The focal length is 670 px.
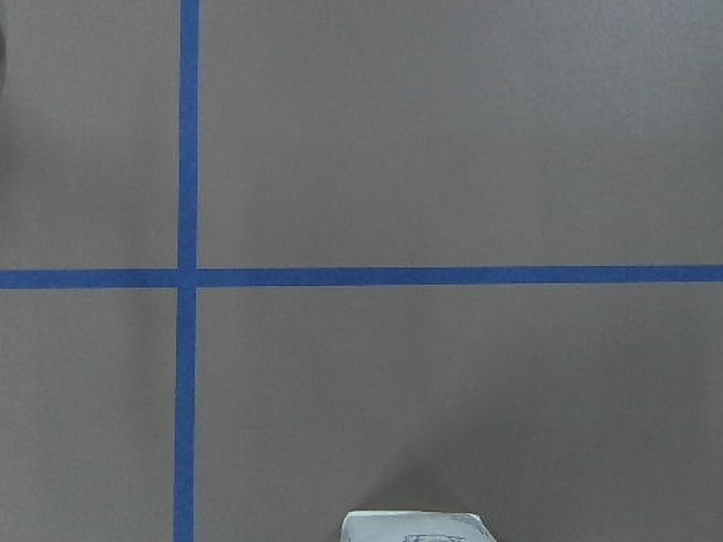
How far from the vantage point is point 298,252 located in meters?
0.374

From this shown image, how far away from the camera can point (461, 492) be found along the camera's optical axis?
0.370 meters

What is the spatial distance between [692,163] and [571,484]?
0.675 feet

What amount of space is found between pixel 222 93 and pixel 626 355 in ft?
0.911

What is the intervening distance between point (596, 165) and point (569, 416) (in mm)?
150

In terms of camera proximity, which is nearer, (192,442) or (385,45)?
(192,442)

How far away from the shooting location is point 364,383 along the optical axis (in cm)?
37.1

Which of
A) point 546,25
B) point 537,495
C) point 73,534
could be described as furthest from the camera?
point 546,25

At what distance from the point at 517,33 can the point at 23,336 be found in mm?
329

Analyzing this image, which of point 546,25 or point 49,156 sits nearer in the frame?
point 49,156

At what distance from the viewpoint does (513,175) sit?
1.280ft

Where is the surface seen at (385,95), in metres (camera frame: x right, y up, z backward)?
(0.014, 0.103, -0.388)

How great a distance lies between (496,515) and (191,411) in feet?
0.582

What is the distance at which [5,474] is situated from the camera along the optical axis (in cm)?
34.9

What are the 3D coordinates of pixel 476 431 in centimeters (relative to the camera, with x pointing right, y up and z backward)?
(6.4, -9.0, -37.4)

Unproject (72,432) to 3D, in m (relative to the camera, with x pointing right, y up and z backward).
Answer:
(-0.152, -0.085, -0.354)

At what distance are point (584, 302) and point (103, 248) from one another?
0.895 feet

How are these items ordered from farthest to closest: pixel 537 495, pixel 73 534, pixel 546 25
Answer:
1. pixel 546 25
2. pixel 537 495
3. pixel 73 534

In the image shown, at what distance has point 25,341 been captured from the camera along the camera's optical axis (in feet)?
1.170

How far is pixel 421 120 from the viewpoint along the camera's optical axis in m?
0.388

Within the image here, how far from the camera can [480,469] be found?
0.372m

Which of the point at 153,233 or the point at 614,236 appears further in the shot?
the point at 614,236

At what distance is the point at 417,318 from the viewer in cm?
37.7
